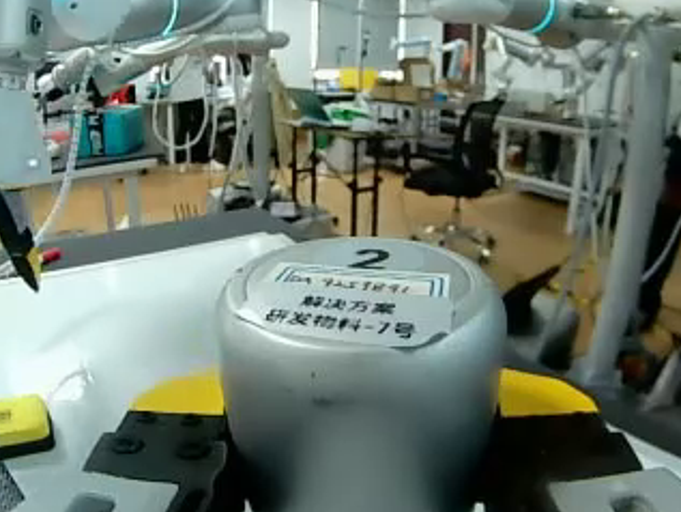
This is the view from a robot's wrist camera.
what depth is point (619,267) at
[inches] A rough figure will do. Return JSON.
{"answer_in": 37}
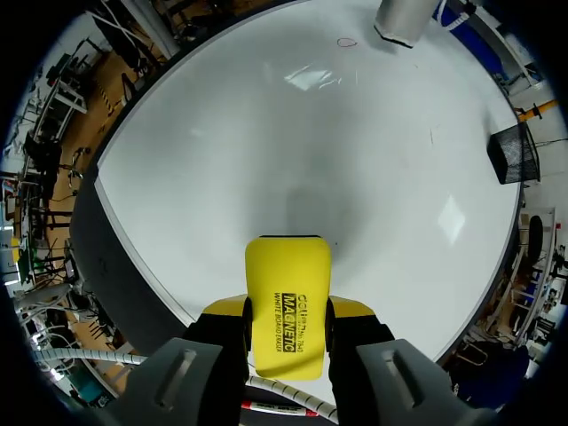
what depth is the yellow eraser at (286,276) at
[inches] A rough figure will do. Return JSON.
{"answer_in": 4}
